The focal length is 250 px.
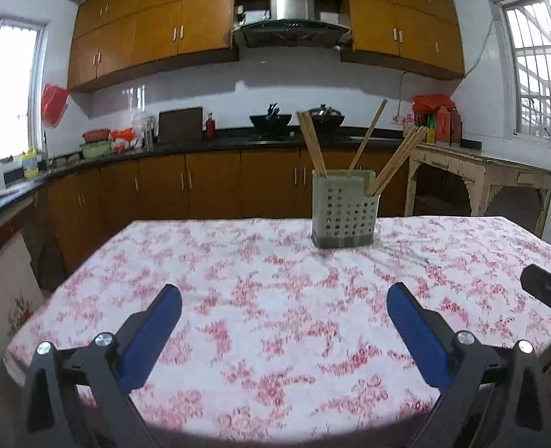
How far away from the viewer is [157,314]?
0.090 m

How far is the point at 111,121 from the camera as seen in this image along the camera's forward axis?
193.0 centimetres

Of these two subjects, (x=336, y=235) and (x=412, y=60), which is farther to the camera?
(x=412, y=60)

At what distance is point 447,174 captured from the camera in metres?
1.579

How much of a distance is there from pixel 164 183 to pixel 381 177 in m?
1.537

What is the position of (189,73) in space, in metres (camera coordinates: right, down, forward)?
(-0.774, -1.317, 1.826)

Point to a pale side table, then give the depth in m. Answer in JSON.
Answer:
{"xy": [485, 172], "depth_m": 0.786}

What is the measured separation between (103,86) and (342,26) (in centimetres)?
222.5

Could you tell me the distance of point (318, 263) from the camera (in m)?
0.435

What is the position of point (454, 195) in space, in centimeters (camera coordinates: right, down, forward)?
(123.0, -18.8, 138.7)

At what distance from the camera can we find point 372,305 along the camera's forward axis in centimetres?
32.1

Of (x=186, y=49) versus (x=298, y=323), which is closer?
(x=298, y=323)

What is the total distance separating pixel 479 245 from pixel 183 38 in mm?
2091

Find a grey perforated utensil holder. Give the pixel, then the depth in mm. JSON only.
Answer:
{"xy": [344, 207], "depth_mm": 455}

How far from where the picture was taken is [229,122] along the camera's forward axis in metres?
1.991

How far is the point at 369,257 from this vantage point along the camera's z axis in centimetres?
44.7

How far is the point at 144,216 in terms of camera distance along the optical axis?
5.553ft

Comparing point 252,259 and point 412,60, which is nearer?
point 252,259

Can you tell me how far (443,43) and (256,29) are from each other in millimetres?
1593
